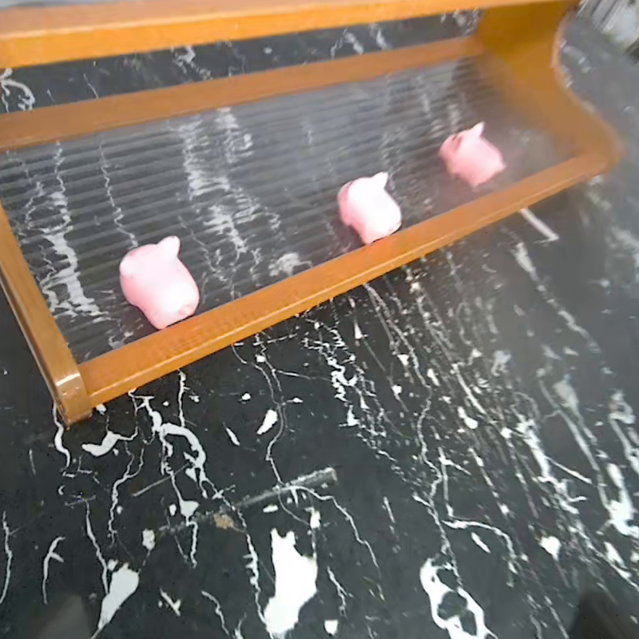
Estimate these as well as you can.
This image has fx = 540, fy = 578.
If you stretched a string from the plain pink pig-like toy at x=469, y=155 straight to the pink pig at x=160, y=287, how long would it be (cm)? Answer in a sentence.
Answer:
The 3D distance between the plain pink pig-like toy at x=469, y=155 and the pink pig at x=160, y=287 comes to 25.9 centimeters.
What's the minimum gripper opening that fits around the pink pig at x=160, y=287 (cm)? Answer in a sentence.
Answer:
The pink pig at x=160, y=287 has a width of 3.4 centimeters.
